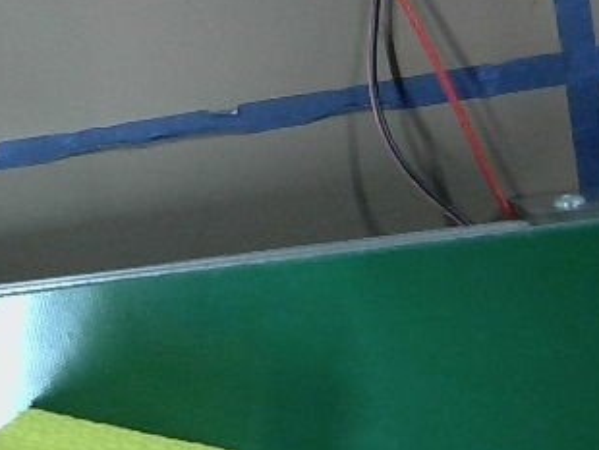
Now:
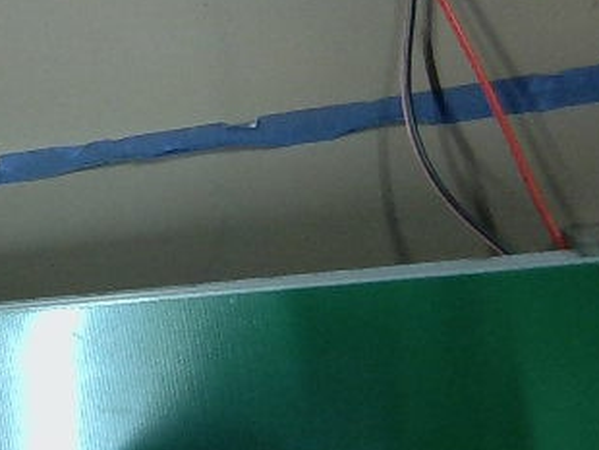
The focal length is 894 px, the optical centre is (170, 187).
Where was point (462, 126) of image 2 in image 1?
[421, 110]
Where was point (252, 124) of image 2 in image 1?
[233, 111]
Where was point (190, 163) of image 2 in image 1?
[176, 147]
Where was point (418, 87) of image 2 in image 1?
[382, 77]
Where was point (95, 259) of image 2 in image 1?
[90, 237]
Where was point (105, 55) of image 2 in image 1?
[94, 49]
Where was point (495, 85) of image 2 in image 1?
[449, 74]
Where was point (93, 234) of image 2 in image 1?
[88, 214]
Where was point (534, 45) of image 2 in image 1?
[482, 39]
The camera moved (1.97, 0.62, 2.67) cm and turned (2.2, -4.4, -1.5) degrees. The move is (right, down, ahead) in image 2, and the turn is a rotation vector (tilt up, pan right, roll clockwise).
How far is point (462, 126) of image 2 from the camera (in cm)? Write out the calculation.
In image 1: (421, 110)
Lens distortion: small
With the camera's turn undone = (421, 110) rotated by (-2.2, 4.4, 1.5) degrees = (498, 151)
Shift in x = 498 - 462 = 36 px
Pixels from centre = 498 - 170 = 328 px
Depth = (focal length * move right - pixels from centre * move ahead) / shift = (894 * 1.97 - 328 * 2.67) / 36 = (1761.18 - 875.76) / 36 = 885.42 / 36 = 24.6 cm
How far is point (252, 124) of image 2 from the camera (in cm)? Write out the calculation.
In image 1: (233, 111)
Lens distortion: small
With the camera's turn undone = (233, 111) rotated by (-2.2, 4.4, 1.5) degrees = (304, 148)
Shift in x = 304 - 252 = 52 px
Pixels from centre = 304 - 170 = 134 px
Depth = (focal length * move right - pixels from centre * move ahead) / shift = (894 * 1.97 - 134 * 2.67) / 52 = (1761.18 - 357.78) / 52 = 1403.4 / 52 = 27.0 cm
